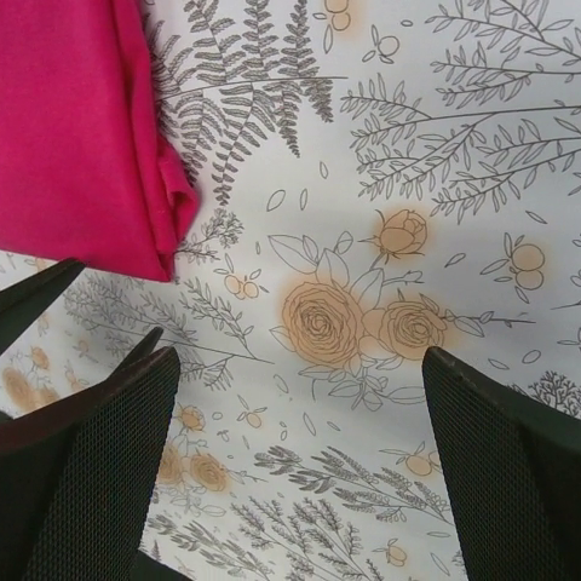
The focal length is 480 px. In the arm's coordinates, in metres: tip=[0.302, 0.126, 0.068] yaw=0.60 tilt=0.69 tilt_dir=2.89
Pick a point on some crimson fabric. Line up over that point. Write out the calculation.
Crimson fabric: pixel (44, 157)
Spot straight below the gripper: (367, 297)
Gap right in the image ≈ -0.153 m
Gap up in the image ≈ 0.051 m
Image right, in the arm's axes = (cos(yaw), sin(yaw)) = (cos(0.60), sin(0.60)) = (0.825, 0.565)
Image up, in the arm's axes = (-sin(yaw), cos(yaw)) = (-0.565, 0.825)
Move = gap right × image right + gap up × image up = -0.153 × (0.825, 0.565) + 0.051 × (-0.565, 0.825) = (-0.155, -0.044) m
New position = tip + move = (0.302, 0.126) + (-0.155, -0.044) = (0.147, 0.082) m
Distance to move = √((-0.155)² + (-0.044)²) = 0.161 m
Lined up before the move (within 0.02 m)? 0.161 ≥ 0.02, so no
